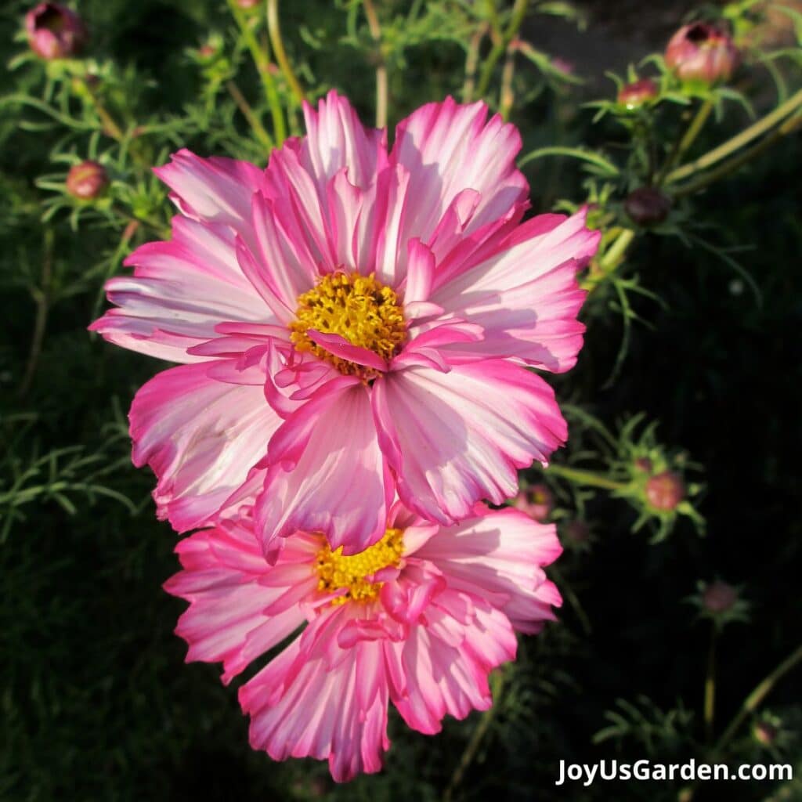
<question>How wide is the ruffled petal near (464, 434) from the gripper's point of view?
A) 6 centimeters
B) 12 centimeters
C) 3 centimeters
D) 1 centimeter</question>
<answer>C)</answer>
<question>Can I get the width of the pink cosmos flower near (352, 329)?
A) 8 centimeters
B) 15 centimeters</question>
<answer>A)</answer>
<question>Verify: width of the pink striped petal near (180, 294) > 5 centimeters?
A) No
B) Yes</question>
<answer>A)</answer>
<question>What's the as-the-crow-flies distance from the ruffled petal near (464, 434) to the pink striped petal near (180, 294)?
A) 1 centimeter
B) 5 centimeters
C) 3 centimeters
D) 2 centimeters</question>
<answer>B)</answer>
<question>I'm wondering whether the flower disc floret near (349, 318) is less wide than 3 centimeters.
A) No
B) Yes</question>
<answer>B)</answer>
